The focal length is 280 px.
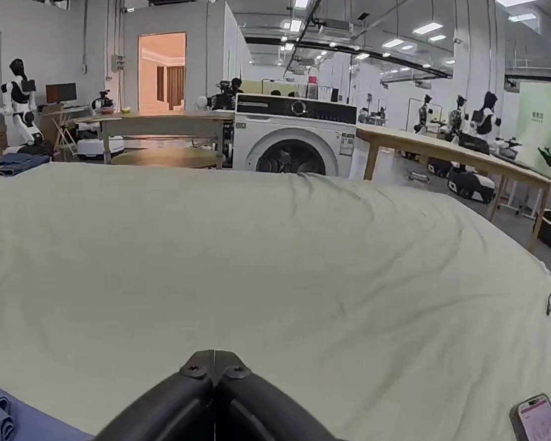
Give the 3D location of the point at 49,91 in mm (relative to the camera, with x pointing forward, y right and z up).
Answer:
(3572, -3889, 2415)

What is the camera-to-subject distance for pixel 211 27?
513.1cm

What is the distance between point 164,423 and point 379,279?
0.412m

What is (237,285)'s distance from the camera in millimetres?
370

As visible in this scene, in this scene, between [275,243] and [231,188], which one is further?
[231,188]

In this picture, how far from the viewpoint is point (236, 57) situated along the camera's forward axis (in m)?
6.692

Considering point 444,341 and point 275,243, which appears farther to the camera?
point 275,243

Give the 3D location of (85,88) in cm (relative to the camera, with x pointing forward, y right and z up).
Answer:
(463.5, -388.8, 290.9)

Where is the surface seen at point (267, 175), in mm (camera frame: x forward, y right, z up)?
(962, -27, 154)

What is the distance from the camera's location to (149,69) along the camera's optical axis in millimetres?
5831

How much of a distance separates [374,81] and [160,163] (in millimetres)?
7388

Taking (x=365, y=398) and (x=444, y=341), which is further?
(x=444, y=341)

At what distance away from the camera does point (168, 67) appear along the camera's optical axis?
5.937 meters

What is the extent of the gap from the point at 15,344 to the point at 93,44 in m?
6.618

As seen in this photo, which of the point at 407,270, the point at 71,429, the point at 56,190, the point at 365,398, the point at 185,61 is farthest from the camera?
the point at 185,61

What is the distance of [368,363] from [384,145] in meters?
1.267

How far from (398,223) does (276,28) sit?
860.7cm

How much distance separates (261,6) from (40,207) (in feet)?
29.100

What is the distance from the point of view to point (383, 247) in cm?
52.0

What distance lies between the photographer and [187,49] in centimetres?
524.7

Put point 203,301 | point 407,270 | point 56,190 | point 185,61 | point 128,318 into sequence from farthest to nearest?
point 185,61 → point 56,190 → point 407,270 → point 203,301 → point 128,318

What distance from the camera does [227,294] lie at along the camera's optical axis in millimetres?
350

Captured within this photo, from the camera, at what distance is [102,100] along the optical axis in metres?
3.056
